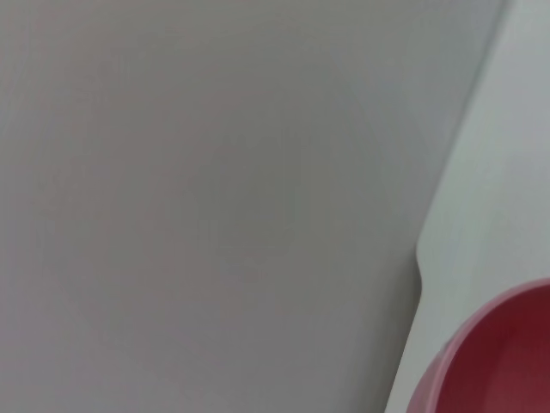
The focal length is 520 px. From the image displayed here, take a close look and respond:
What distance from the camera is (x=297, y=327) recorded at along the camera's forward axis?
1.324ft

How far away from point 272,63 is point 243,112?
49mm

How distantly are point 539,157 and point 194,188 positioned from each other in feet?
0.932

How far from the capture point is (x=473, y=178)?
477 millimetres

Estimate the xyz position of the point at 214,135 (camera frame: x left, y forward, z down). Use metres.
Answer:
(0.038, 0.366, -0.051)

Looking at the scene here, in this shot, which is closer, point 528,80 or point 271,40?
point 271,40

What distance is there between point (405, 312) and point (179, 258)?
23.7 centimetres

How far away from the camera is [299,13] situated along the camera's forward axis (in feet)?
1.367

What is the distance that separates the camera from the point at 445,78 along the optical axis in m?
0.537

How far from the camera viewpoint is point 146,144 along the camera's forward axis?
33.5 centimetres

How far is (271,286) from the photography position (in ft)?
1.280

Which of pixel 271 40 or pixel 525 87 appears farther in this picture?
pixel 525 87

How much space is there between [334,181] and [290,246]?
72mm

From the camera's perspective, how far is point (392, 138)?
483 mm

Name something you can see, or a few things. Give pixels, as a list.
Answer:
- pink bowl [493,361]

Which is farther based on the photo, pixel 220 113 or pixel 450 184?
pixel 450 184

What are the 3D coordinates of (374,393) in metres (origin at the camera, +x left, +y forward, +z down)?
(-0.089, 0.449, 0.157)

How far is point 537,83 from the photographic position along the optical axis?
1.564 feet
